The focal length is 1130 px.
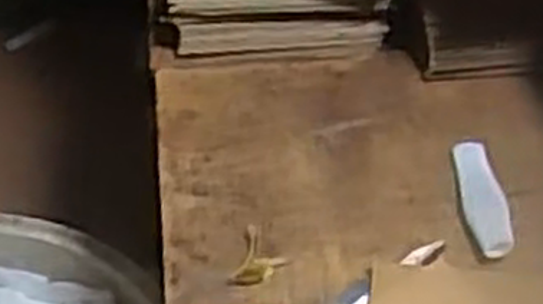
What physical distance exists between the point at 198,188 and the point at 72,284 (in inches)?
21.24

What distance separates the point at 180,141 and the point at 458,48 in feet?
0.635

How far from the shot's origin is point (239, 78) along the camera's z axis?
0.770 meters

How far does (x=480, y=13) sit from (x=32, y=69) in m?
1.294

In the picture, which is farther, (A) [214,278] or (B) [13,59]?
(B) [13,59]

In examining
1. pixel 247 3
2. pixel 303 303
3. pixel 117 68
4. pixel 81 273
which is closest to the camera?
pixel 303 303

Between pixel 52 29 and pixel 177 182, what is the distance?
1227mm

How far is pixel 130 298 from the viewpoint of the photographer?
1.189 metres

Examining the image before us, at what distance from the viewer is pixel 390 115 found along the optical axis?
2.416ft

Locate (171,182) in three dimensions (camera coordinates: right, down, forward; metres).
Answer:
(-0.063, 0.020, 0.722)

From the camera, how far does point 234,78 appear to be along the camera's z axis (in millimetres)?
770

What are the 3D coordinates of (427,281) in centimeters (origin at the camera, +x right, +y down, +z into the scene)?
(9.0, 7.5, 64.3)

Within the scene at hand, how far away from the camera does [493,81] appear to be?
0.758 m

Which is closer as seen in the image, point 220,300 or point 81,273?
point 220,300

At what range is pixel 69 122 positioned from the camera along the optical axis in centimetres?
179.5

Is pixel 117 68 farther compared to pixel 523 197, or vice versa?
pixel 117 68

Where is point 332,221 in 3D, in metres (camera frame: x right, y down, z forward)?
(0.037, 0.043, 0.687)

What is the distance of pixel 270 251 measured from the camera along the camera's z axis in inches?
26.90

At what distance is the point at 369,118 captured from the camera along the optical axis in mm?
734

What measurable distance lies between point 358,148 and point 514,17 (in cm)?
13.0

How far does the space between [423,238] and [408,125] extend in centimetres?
8.7

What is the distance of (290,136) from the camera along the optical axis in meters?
0.731

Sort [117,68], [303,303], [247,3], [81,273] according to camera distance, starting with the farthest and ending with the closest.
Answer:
[117,68] > [81,273] > [247,3] > [303,303]
